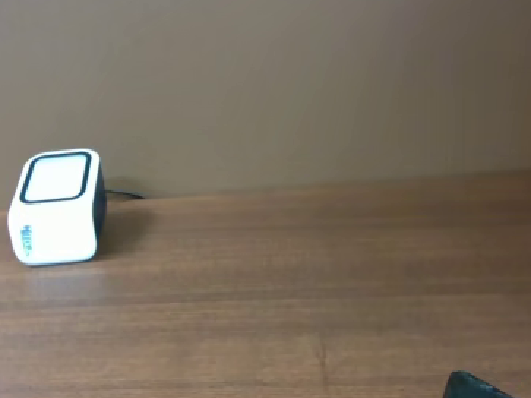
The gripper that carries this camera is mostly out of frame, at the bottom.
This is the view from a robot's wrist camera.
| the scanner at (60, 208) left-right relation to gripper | Left |
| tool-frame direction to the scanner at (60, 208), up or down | Down |
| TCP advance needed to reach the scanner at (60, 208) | 37.5 cm |
